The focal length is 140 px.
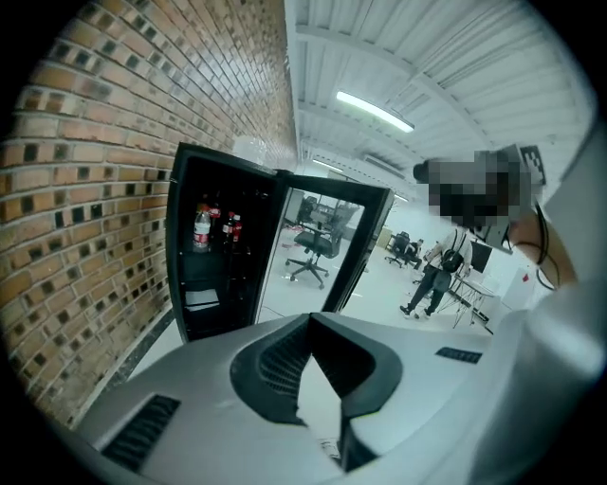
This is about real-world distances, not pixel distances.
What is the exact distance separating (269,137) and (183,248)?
1778 mm

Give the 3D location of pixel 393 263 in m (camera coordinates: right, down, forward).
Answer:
(2.786, 0.891, 4.218)

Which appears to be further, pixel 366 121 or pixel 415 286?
pixel 415 286

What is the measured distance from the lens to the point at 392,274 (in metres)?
3.190

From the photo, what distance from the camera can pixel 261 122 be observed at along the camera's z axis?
121.0 cm

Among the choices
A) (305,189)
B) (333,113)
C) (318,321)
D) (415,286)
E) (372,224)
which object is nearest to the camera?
(318,321)

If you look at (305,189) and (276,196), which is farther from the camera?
(276,196)

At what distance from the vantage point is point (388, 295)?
6.978 ft

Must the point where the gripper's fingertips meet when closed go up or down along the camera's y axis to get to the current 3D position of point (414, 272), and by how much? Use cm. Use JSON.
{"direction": "down", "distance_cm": 111.8}

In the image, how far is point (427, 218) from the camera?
160.65 inches

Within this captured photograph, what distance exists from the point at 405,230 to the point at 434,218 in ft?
3.703

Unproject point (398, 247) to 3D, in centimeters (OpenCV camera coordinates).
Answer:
(318.1, 39.1, 449.4)

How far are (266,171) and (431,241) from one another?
5.549 metres

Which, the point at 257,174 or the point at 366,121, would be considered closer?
the point at 257,174

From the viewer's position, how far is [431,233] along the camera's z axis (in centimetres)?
397.2

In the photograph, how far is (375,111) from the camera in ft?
4.831

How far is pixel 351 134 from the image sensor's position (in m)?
3.115

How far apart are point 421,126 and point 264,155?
274.9 centimetres

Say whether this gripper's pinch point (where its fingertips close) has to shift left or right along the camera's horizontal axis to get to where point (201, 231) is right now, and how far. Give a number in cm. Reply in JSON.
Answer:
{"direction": "left", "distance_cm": 43.9}

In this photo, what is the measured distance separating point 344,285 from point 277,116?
2137mm

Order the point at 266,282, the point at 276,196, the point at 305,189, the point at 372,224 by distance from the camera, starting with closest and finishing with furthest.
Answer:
the point at 372,224
the point at 305,189
the point at 276,196
the point at 266,282

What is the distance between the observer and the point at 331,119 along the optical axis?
248.5 cm

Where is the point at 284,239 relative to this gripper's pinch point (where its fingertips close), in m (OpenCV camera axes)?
(-0.097, -0.043, 0.431)

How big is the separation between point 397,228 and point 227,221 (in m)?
5.464

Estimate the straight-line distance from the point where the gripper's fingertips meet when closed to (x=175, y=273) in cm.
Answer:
53.3

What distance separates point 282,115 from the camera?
65.72 inches

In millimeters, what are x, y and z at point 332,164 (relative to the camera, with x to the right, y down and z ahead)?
(818, -2368, 4365)
